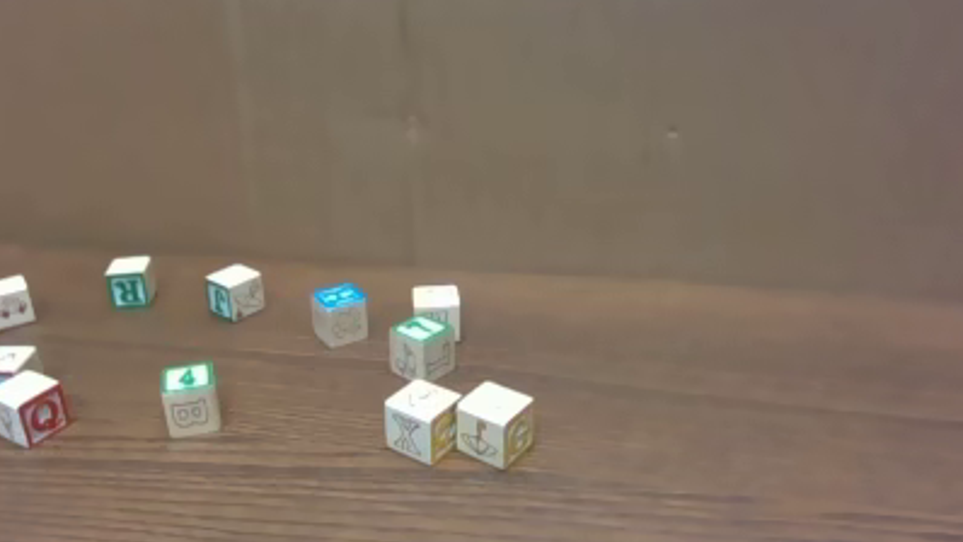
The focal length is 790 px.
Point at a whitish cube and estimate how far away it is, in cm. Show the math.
Position in the image: (422, 405)
Endpoints: (418, 458), (423, 380)
Size in pixels = √((423 − 418)² + (458 − 380)²) = 78 px
Physical size ≈ 4.1 cm
Depth = focal length × physical size ÷ size in pixels = 790 × 4.1 ÷ 78 = 41.5 cm
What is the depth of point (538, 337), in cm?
52.5
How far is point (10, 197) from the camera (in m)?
0.759
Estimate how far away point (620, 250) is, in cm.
59.5
